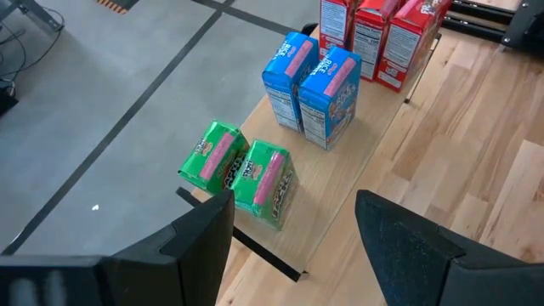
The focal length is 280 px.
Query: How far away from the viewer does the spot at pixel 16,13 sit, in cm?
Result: Depth: 255.9 cm.
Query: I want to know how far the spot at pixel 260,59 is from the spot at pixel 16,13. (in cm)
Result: Somewhere around 253.0 cm.
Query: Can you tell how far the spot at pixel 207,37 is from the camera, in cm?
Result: Close to 200.0 cm.
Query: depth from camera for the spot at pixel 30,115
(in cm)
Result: 201.7 cm or so.
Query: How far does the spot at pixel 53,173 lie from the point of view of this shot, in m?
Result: About 1.764 m from the camera.
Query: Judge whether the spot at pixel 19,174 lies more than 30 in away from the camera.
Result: yes
